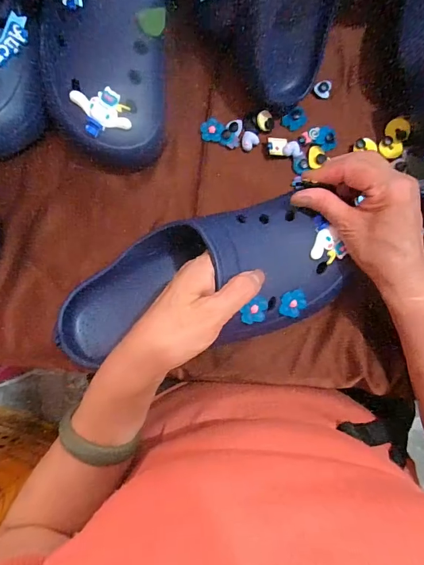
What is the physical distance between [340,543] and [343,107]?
42.3cm

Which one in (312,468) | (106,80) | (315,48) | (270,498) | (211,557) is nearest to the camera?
(211,557)

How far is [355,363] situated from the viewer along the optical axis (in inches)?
14.16

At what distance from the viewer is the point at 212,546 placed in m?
0.198

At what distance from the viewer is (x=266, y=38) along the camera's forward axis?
38.2cm

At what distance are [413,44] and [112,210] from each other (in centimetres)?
34.1

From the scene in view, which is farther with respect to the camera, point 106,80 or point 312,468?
point 106,80

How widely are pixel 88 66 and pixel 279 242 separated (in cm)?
23.3

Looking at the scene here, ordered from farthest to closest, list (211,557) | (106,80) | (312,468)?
(106,80)
(312,468)
(211,557)

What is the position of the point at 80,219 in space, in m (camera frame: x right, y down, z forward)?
(-0.137, -0.066, 0.396)

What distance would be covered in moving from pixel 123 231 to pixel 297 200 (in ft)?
0.583

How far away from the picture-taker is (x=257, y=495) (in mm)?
224

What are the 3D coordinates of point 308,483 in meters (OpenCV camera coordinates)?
(0.060, 0.124, 0.235)

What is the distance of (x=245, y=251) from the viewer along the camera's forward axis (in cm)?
30.1

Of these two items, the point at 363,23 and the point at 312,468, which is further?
the point at 363,23

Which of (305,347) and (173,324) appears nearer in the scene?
(173,324)

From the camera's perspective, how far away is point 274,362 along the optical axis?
14.51 inches

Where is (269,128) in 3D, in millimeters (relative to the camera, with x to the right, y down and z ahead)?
(62, -166, 410)

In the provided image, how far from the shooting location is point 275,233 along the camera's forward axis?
1.047 feet

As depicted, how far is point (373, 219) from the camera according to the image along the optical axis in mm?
291

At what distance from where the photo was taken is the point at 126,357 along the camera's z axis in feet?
0.891

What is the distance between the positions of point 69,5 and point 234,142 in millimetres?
187

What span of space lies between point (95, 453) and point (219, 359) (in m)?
0.136
